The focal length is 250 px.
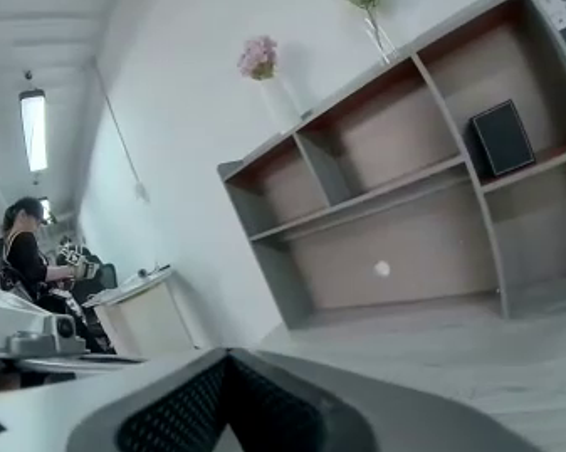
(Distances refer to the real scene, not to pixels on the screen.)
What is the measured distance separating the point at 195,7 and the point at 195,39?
123 millimetres

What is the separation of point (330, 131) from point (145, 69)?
3.357 feet

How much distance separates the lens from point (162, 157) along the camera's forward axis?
3.634 feet

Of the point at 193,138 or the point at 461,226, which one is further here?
the point at 193,138

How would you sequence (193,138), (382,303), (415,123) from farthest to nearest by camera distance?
(193,138), (382,303), (415,123)

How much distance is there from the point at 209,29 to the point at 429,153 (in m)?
0.792

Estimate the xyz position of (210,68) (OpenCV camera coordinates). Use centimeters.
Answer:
(-23.4, -55.9, 78.2)

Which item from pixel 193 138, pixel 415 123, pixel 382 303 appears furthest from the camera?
pixel 193 138

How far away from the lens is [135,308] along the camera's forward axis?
3.553 ft

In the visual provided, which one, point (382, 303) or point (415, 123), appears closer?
point (415, 123)

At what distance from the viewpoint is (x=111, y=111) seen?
4.251 feet

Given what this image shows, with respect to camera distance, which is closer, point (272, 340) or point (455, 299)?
point (455, 299)

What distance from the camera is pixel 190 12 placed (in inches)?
29.27

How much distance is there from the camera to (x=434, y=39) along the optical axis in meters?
0.334

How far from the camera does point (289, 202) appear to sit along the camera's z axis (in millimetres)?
751

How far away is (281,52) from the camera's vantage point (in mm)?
615

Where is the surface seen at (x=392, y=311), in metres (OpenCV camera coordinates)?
(0.283, 0.215, 0.627)

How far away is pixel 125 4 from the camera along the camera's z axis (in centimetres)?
93.9

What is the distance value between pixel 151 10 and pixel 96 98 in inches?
36.71

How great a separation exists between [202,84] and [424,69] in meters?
0.745

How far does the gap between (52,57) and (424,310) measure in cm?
229.7

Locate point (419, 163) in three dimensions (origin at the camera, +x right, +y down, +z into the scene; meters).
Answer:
(0.283, -0.126, 0.506)

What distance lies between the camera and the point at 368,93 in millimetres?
472
